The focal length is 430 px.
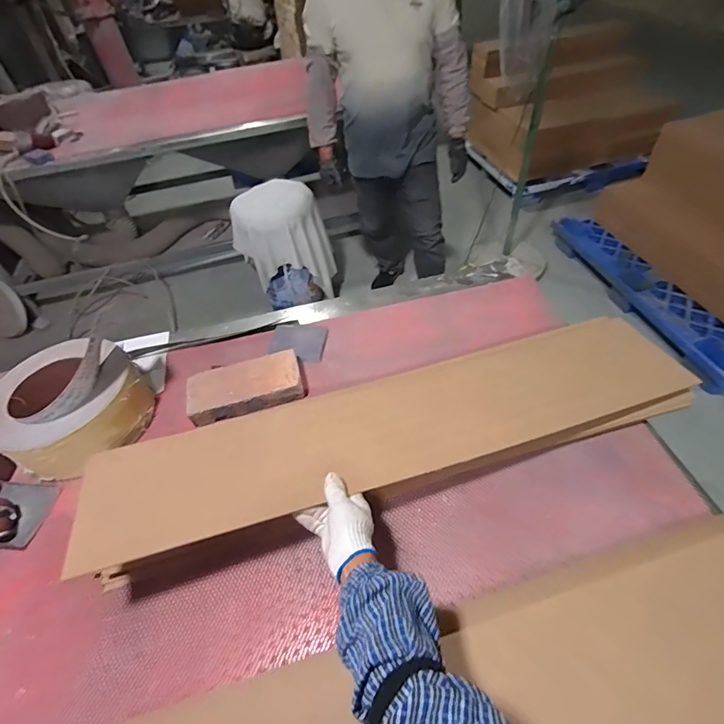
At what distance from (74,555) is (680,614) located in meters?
0.763

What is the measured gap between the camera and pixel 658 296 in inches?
69.00

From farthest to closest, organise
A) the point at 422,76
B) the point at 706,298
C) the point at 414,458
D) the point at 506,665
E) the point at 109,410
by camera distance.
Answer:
the point at 706,298, the point at 422,76, the point at 109,410, the point at 414,458, the point at 506,665

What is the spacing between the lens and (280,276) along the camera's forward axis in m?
1.950

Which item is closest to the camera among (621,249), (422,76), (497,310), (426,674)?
(426,674)

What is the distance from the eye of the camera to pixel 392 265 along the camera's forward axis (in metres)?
2.179

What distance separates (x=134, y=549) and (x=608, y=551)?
0.644 m

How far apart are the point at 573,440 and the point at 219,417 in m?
0.643

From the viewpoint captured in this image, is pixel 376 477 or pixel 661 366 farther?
pixel 661 366

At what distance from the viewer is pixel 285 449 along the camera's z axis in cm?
67.4

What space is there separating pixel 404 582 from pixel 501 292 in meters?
0.729

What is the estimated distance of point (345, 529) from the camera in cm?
54.0

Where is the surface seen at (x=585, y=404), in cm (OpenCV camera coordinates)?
(38.2, 7.2, 72.2)

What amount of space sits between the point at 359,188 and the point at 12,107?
1.654m

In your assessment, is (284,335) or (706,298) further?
(706,298)

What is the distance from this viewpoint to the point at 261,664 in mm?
585

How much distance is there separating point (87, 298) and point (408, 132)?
6.146 feet

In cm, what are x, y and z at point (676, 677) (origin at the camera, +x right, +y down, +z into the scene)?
(36.7, 36.8, 49.4)

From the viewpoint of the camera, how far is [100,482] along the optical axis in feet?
2.078

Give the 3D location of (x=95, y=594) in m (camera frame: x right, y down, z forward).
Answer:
(-0.401, 0.350, 0.660)

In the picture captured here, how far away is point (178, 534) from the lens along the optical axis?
1.869 ft

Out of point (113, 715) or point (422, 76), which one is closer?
point (113, 715)

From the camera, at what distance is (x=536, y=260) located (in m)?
2.151
